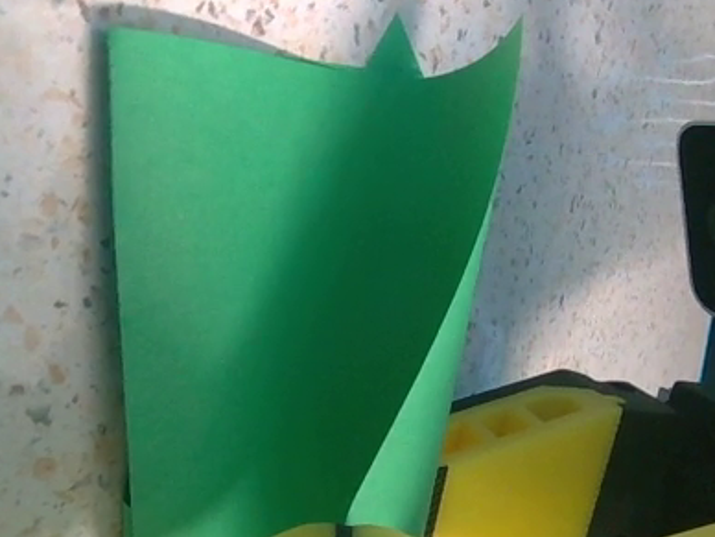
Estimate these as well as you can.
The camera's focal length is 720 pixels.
Q1. i need the depth for the spot at 695,34
(Unit: centimetres) Round it. Number only.
A1. 35

Q2. Need depth of the spot at 164,488 from the camera. (Unit: centimetres) Round it. Number only.
A2. 10

Q3. How far back from the lens is the spot at 550,189 (centimetres)? Round it. Number only.
A3. 22

Q4. Check whether the spot at 126,384 lies at a greater depth than the spot at 668,41.
A4. no

